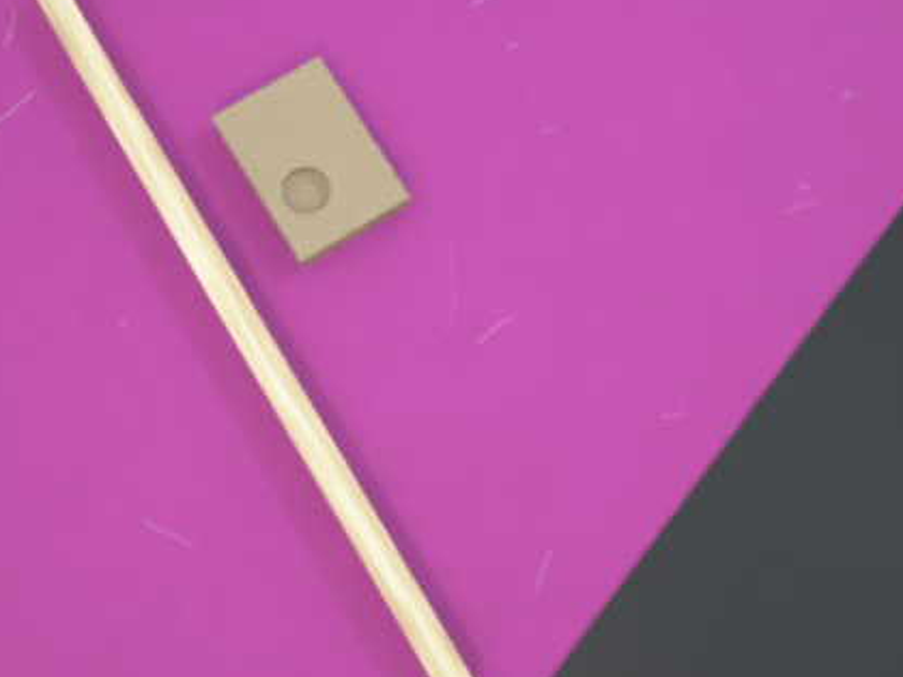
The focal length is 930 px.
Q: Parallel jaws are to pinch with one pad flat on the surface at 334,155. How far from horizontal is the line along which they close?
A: About 90 deg
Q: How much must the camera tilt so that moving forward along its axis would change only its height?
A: About 11 deg
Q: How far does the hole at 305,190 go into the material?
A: About 4mm
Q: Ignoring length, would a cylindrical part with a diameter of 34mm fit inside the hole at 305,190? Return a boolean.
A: False
